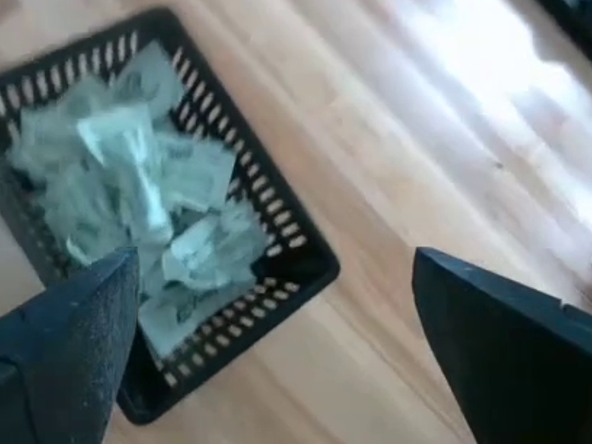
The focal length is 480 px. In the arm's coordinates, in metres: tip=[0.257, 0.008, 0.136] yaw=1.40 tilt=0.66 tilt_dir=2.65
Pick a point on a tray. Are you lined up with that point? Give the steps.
Tray: at (290, 263)
Where the gripper would land if lowered straight down: (202, 286)
Error right in the picture ≈ 0.045 m
Error up in the picture ≈ 0.012 m
Picture right, in the arm's axes = (cos(yaw), sin(yaw)) = (cos(1.40), sin(1.40)) = (0.170, 0.985)
Picture up, in the arm's axes = (-sin(yaw), cos(yaw)) = (-0.985, 0.170)
Move = error right · picture right + error up · picture up = 0.045 · (0.170, 0.985) + 0.012 · (-0.985, 0.170) = (-0.004, 0.046) m
Goal = tip + move = (0.257, 0.008) + (-0.004, 0.046) = (0.253, 0.054) m
Length of the move = √((-0.004)² + 0.046²) = 0.046 m
Lined up (within 0.02 m)? 0.046 ≥ 0.02, so no
